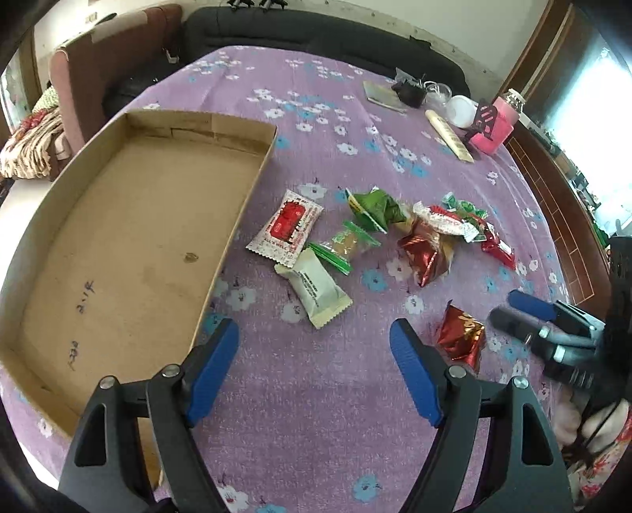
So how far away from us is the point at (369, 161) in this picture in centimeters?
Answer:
Depth: 27 cm.
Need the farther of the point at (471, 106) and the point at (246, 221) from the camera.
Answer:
The point at (471, 106), I'd say.
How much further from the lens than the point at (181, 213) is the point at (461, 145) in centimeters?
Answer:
Close to 18 cm.
